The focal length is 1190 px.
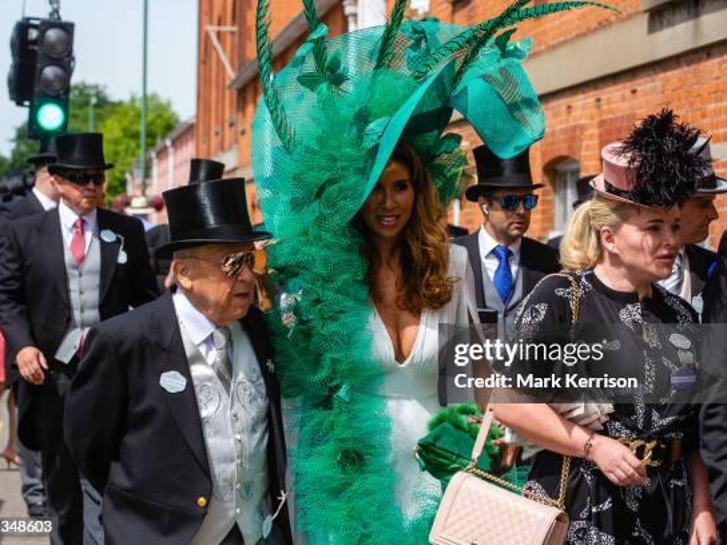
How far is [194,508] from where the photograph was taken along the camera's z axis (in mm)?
3831

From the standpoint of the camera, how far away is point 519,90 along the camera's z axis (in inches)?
173

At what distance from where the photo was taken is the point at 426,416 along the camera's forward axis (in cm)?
423

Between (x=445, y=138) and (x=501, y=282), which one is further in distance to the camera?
(x=501, y=282)

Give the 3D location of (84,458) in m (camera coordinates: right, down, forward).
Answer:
(-0.93, 0.62, 3.96)

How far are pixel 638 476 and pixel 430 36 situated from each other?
1744 millimetres

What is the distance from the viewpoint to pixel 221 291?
3.92 m

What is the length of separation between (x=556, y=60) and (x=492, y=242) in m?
5.87

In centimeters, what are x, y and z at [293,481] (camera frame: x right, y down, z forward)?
(-24, 73, 413)

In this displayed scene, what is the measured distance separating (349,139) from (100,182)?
3115 millimetres

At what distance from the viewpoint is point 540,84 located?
498 inches

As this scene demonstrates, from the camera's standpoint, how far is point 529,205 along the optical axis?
687 cm

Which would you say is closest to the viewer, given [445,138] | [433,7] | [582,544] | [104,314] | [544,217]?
[582,544]

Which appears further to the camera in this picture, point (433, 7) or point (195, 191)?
point (433, 7)

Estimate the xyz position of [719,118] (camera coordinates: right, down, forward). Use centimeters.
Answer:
(268, -116, 894)

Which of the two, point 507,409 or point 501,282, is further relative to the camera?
point 501,282

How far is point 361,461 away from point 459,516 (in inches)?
18.8

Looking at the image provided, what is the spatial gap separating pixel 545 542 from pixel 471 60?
1736 millimetres

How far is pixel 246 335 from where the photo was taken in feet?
13.5

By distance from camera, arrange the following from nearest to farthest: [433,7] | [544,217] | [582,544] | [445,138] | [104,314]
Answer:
[582,544] → [445,138] → [104,314] → [544,217] → [433,7]

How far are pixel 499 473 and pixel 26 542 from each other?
4260 mm

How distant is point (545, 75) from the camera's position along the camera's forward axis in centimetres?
1247

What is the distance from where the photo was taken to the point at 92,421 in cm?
391
